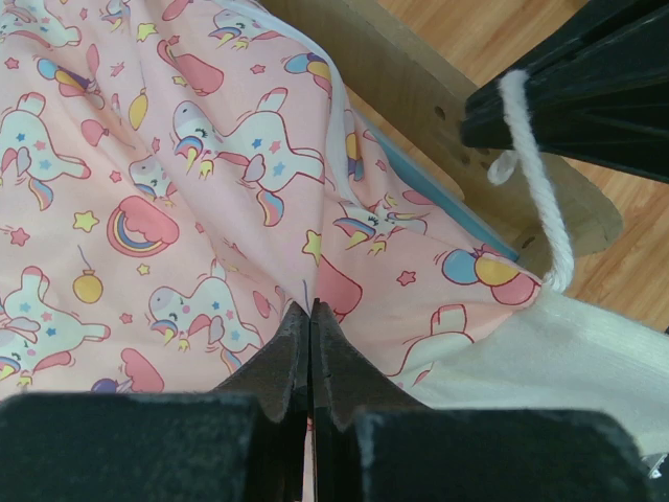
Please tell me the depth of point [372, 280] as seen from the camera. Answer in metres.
Depth: 0.16 metres.
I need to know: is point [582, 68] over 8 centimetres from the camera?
Yep.
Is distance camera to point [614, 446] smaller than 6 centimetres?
Yep.
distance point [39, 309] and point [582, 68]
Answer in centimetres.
Roughly 25 centimetres.
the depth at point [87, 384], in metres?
About 0.23 metres from the camera.
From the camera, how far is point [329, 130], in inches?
It's roughly 7 inches from the lens.
